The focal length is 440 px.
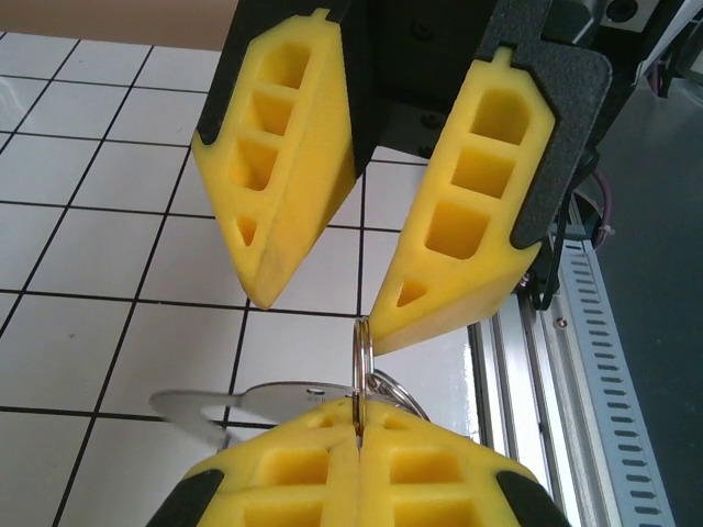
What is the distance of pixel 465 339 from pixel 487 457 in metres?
0.330

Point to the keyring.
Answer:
[359,346]

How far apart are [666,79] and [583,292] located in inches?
15.98

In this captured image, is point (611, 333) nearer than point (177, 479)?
No

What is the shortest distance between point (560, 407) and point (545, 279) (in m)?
0.118

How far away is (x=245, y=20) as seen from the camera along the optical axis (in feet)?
0.323

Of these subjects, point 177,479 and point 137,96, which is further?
point 137,96

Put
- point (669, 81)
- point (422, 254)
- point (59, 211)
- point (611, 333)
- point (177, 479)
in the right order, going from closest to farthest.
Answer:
point (422, 254) → point (177, 479) → point (611, 333) → point (59, 211) → point (669, 81)

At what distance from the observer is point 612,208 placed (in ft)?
1.581

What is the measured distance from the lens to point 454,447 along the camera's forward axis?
0.071 metres

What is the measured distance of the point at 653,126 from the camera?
56.5 centimetres

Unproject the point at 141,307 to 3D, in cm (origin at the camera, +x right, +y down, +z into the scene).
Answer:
(-18.4, 3.7, 38.2)

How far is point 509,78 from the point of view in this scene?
8.5 cm

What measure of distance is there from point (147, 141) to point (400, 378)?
1.267 feet

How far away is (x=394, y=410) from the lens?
85 millimetres

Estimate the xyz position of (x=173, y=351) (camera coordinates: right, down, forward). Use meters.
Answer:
(-0.148, 0.072, 0.363)

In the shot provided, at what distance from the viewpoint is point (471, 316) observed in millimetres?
99

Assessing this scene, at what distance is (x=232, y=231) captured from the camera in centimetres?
9.4
